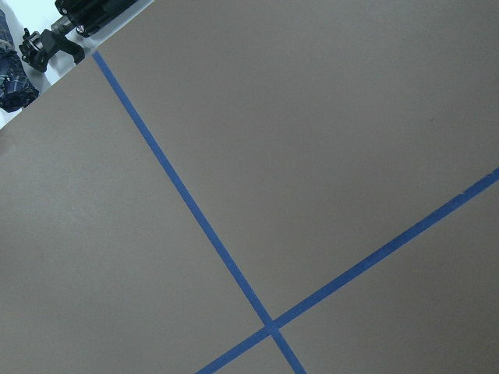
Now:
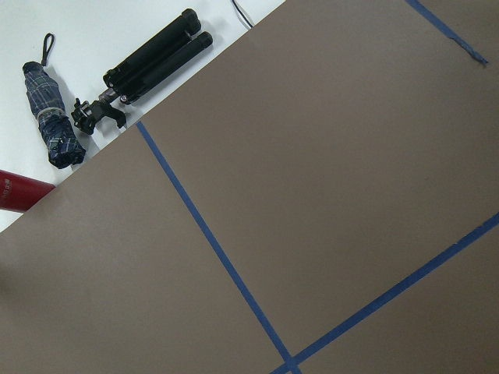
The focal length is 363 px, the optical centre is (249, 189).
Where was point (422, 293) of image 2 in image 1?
[421, 249]
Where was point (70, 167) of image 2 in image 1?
[21, 109]
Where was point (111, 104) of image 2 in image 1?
[67, 36]
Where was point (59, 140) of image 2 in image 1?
[6, 78]
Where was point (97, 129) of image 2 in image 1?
[51, 67]
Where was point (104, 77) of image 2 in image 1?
[56, 2]
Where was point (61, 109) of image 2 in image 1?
[9, 42]
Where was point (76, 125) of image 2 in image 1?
[24, 59]
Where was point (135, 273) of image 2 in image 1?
[94, 228]
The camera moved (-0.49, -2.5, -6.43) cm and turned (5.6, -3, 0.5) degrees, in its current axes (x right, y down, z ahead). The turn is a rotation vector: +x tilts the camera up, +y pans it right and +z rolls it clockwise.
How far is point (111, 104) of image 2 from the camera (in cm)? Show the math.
Same point in image 1: (67, 36)
Lens distortion: small
Without the rotation = (67, 36) rotated by (-5.6, 3, -0.5) degrees = (95, 81)
Parallax in y = 81 − 104 = -23 px
Pixels from centre = 81 − 189 = -108 px
Depth = (focal length × move down − pixels from centre × move ahead) / parallax = (363 × (-2.5) − (-108) × (-6.43)) / (-23) = (-907.5 − 694.44) / (-23) = -1601.94 / (-23) = 69.6 cm
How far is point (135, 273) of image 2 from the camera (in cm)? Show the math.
Same point in image 1: (94, 228)
Lens distortion: small
Without the rotation = (94, 228) rotated by (-5.6, 3, -0.5) degrees = (114, 264)
Parallax in x = 114 − 135 = -21 px
Pixels from centre = 114 − 249 = -135 px
Depth = (focal length × move right − pixels from centre × move ahead) / parallax = (363 × (-0.49) − (-135) × (-6.43)) / (-21) = (-177.87 − 868.05) / (-21) = -1045.92 / (-21) = 49.8 cm
